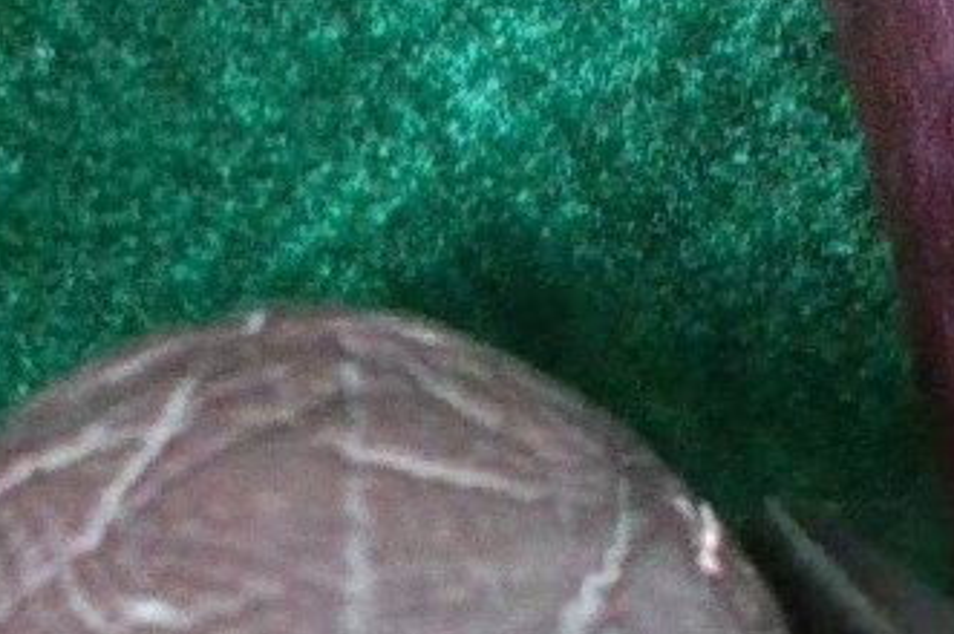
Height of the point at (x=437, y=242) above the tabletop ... 0.000 meters.
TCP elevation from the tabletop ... 0.044 meters.
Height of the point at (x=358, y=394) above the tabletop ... 0.082 meters.
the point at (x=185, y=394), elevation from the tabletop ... 0.080 meters.
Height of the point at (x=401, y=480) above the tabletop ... 0.086 meters.
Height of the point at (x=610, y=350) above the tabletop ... 0.000 meters.
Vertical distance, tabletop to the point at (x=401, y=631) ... 0.089 meters.
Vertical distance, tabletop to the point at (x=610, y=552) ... 0.086 meters.
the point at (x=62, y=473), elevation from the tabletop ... 0.081 meters.
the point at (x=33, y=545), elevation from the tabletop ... 0.083 meters.
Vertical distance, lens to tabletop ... 0.170 meters.
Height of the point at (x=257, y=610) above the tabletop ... 0.089 meters.
